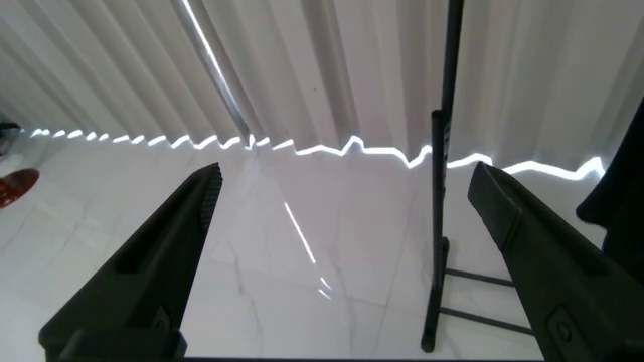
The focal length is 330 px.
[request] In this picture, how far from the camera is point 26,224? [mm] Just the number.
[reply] 1789
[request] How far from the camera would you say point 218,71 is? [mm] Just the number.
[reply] 1372
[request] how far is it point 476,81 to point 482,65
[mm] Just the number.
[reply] 61
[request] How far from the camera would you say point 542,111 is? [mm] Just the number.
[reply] 975
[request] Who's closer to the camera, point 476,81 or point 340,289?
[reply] point 476,81
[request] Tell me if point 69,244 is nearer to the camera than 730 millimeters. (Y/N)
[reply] N
